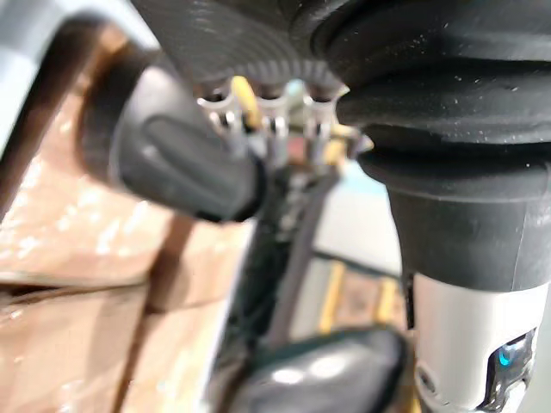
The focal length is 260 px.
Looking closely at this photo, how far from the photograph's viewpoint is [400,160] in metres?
0.067

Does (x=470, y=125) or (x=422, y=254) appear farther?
(x=422, y=254)

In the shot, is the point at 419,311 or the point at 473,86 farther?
the point at 419,311

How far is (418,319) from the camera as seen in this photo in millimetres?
91

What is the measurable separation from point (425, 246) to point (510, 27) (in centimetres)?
5.3

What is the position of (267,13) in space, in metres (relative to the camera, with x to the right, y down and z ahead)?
(-0.004, -0.048, 0.063)

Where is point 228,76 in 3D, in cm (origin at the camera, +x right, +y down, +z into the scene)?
(-2.0, -5.0, 9.4)

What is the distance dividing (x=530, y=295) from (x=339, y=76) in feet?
0.266

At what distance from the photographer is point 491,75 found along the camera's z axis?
0.050 meters

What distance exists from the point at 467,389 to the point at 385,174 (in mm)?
82

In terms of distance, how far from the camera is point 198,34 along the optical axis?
7.3 centimetres

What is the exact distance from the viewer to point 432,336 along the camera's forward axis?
0.291 feet

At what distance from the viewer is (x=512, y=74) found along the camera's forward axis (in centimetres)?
4.9

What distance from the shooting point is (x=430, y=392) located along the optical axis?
112 mm

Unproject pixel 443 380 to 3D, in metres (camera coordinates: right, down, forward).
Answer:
(0.059, 0.061, 0.096)

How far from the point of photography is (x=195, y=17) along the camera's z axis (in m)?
0.067

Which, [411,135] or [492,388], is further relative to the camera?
[492,388]

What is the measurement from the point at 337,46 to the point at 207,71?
1.88 inches

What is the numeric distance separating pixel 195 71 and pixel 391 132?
0.227ft

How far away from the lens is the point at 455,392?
3.71 inches

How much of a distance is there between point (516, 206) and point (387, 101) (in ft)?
0.128
